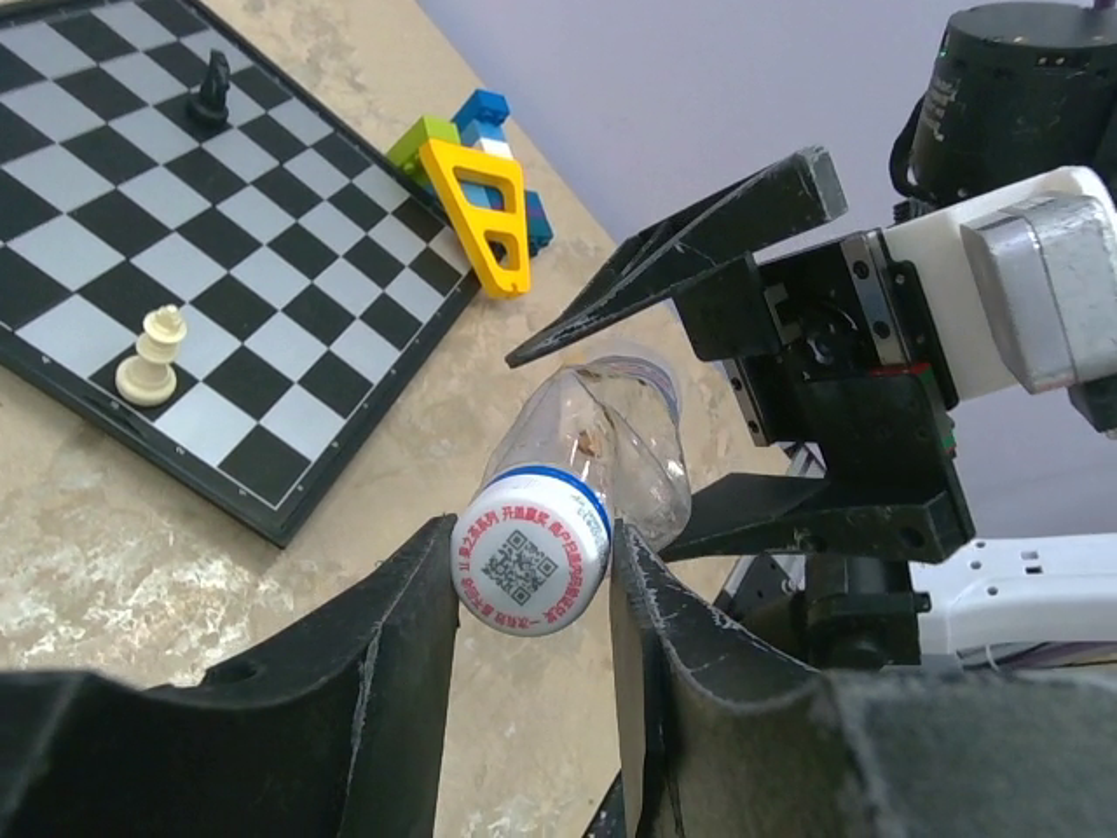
> Teleop here, how wide is the white cap near (529, 542) so I can set the jaws (centimeters)?
2.9
> So how far away from us is the white cap near (529, 542) in this picture (centimeters)?
12.7
